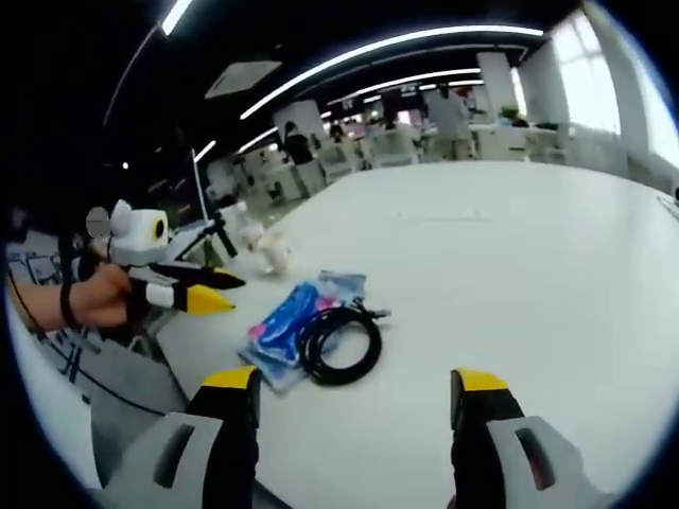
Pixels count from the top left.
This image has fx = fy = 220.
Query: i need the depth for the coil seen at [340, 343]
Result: 28.8 centimeters
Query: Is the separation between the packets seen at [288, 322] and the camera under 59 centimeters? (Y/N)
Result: Y
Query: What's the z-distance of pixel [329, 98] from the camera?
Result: 379.9 centimeters
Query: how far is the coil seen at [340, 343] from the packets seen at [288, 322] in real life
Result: 7.8 centimeters
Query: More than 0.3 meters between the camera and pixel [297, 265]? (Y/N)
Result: Y
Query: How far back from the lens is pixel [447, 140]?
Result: 224.9 centimeters
